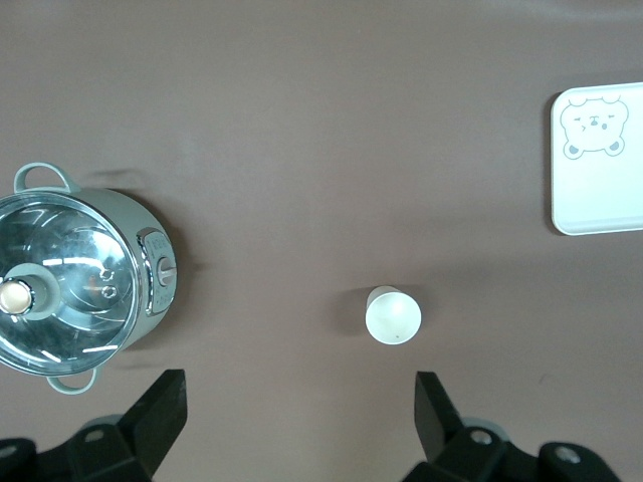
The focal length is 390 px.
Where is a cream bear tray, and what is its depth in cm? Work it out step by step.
Location: (597, 121)
Edge pixels: (597, 86), (597, 232)
Size in the image = 232 − 86 = 146 px
Physical size ≈ 22.1 cm
Distance from the camera = focal length × physical size / size in the image = 390 × 22.1 / 146 = 59.0 cm
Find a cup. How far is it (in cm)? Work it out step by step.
Location: (394, 315)
Edge pixels: (366, 315), (420, 315)
Size in the image = 420 − 366 = 54 px
Physical size ≈ 7.6 cm
Distance from the camera = focal length × physical size / size in the image = 390 × 7.6 / 54 = 54.9 cm
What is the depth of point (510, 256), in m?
0.62
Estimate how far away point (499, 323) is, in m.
0.63
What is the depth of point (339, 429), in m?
0.66
